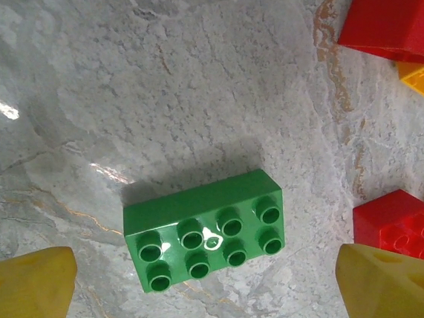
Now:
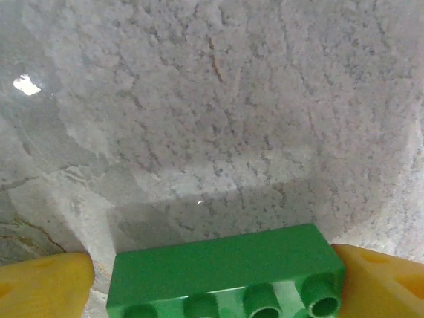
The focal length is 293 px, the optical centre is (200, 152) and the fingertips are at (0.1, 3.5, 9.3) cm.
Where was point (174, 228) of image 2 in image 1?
[147, 183]
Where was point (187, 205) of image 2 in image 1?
[155, 164]
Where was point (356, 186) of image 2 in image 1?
[273, 142]
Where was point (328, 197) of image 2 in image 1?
[256, 151]
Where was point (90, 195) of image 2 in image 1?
[84, 163]
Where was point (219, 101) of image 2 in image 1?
[170, 87]
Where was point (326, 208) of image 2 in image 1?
[255, 159]
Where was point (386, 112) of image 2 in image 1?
[284, 87]
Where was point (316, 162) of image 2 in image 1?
[243, 126]
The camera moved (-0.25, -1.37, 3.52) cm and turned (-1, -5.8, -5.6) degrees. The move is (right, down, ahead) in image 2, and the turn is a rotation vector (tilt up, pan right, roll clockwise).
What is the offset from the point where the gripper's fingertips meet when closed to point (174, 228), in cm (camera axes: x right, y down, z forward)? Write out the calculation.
Match in image 1: (147, 183)
Lens distortion: small
Corrected for the turn = (147, 183) rotated by (1, 5.8, 5.6) degrees = (175, 174)
Parallax in y = 174 - 228 = -54 px
Pixels from centre = 174 - 152 = 22 px
Depth = (focal length * move down - pixels from centre * move ahead) / parallax = (293 * (-1.37) - 22 * 3.52) / (-54) = (-401.41 - 77.44) / (-54) = -478.85 / (-54) = 8.9 cm
Right of the camera = (x - centre x) * depth / focal length = (174 - 200) * 8.9 / 293 = -0.8 cm
Down from the camera = (y - centre y) * depth / focal length = (228 - 152) * 8.9 / 293 = 2.3 cm
From the fingertips = (right, down, depth) - fingertips = (-0.8, 2.3, 8.9) - (0.1, 3.5, 9.3) = (-0.9, -1.2, -0.4) cm
Would the fingertips close on that exact spot? maybe
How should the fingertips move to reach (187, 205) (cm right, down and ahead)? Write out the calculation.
Match in image 1: (155, 164)
Lens distortion: small
Corrected for the turn = (155, 164) rotated by (1, 5.8, 5.6) degrees = (184, 156)
Parallax in y = 156 - 205 = -49 px
Pixels from centre = 156 - 152 = 4 px
Depth = (focal length * move down - pixels from centre * move ahead) / parallax = (293 * (-1.37) - 4 * 3.52) / (-49) = (-401.41 - 14.08) / (-49) = -415.49 / (-49) = 8.5 cm
Right of the camera = (x - centre x) * depth / focal length = (187 - 200) * 8.5 / 293 = -0.4 cm
Down from the camera = (y - centre y) * depth / focal length = (205 - 152) * 8.5 / 293 = 1.5 cm
From the fingertips = (right, down, depth) - fingertips = (-0.4, 1.5, 8.5) - (0.1, 3.5, 9.3) = (-0.5, -2.0, -0.8) cm
Would the fingertips close on that exact spot? no
